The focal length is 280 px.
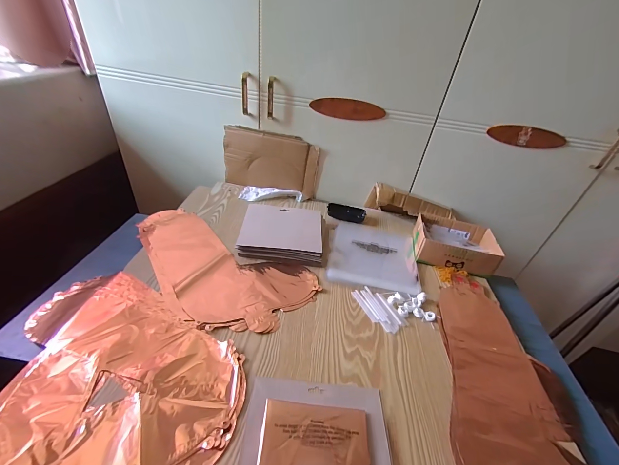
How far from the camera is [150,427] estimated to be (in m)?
0.37

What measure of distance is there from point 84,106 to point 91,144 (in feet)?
0.47

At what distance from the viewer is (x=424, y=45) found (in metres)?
0.66

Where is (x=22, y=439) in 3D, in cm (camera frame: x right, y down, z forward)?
(-34.9, 25.1, 34.2)

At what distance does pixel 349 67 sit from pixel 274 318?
630 mm

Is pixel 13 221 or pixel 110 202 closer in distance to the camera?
pixel 13 221

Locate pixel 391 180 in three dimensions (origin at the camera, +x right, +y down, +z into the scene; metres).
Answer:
(0.252, -0.157, 0.861)

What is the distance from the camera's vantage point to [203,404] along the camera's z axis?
0.40m

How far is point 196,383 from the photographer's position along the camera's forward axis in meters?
0.42

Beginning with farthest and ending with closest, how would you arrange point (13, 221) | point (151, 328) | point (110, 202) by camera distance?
1. point (110, 202)
2. point (13, 221)
3. point (151, 328)

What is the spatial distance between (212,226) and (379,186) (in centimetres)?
48.5

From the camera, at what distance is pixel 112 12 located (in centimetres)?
79.7

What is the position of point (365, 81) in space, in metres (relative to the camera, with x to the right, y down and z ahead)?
(0.144, -0.388, 0.723)

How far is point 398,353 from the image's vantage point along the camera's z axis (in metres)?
0.50

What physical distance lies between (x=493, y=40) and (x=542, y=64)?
17.3cm

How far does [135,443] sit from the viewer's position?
35.3cm

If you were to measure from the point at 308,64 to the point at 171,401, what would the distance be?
2.485 ft

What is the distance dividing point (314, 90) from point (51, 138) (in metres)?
0.89

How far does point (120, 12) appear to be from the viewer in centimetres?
80.9

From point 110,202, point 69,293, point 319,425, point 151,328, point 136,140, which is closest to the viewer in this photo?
point 319,425

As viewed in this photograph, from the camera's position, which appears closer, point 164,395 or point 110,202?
point 164,395

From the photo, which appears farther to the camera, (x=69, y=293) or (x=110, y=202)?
(x=110, y=202)

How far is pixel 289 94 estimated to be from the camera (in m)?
0.74
